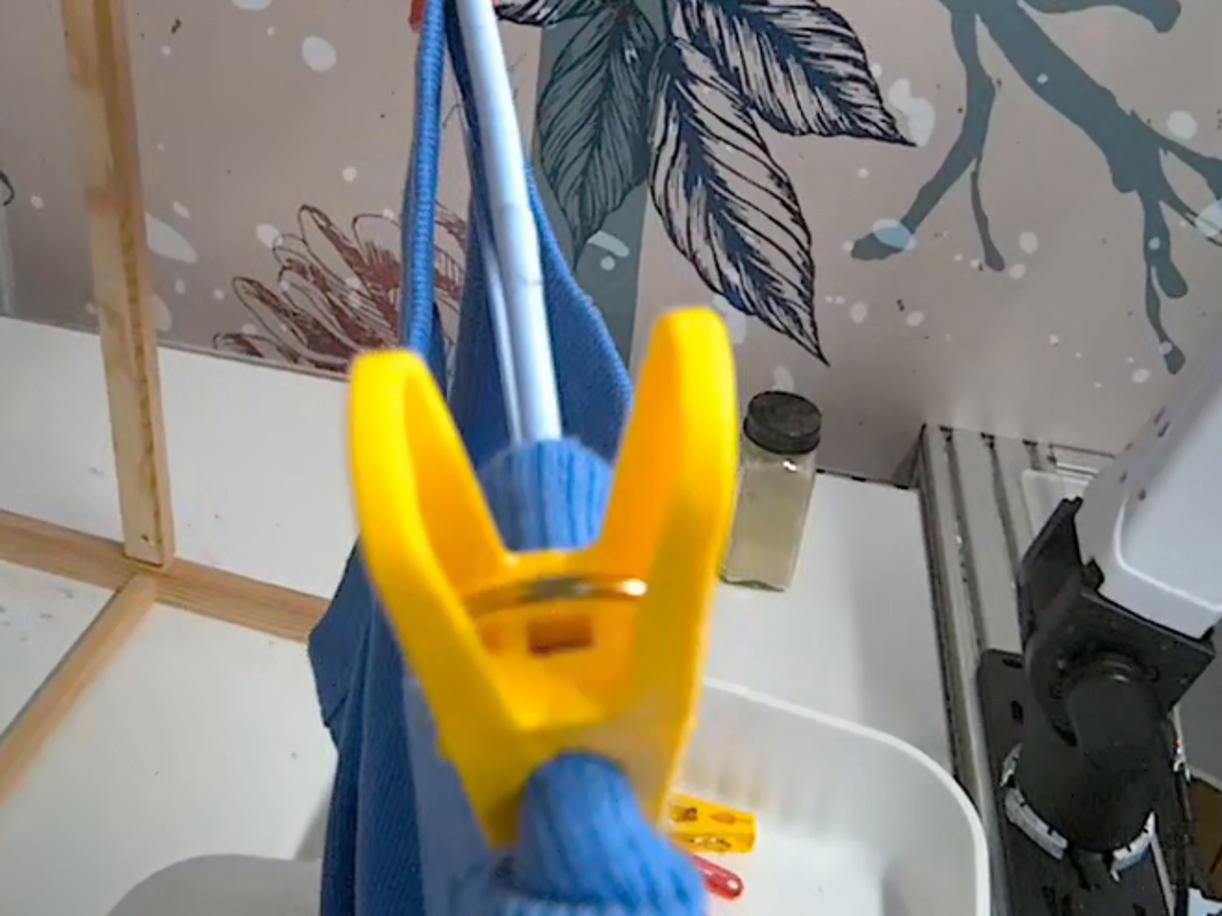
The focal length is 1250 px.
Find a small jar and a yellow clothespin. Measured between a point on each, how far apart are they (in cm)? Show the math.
Small jar: pixel (779, 432), depth ≈ 69.9 cm
Yellow clothespin: pixel (544, 642), depth ≈ 9.1 cm
Gap in the image plane ≈ 12.6 cm
Depth gap = 69.9 - 9.1 = 60.8 cm
Straight-line distance = √(gap in the image plane² + depth gap²) = √(12.6² + 60.8²) = 62.1 cm
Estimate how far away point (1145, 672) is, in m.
0.535
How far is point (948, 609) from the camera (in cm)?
74.7
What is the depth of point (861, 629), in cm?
72.4
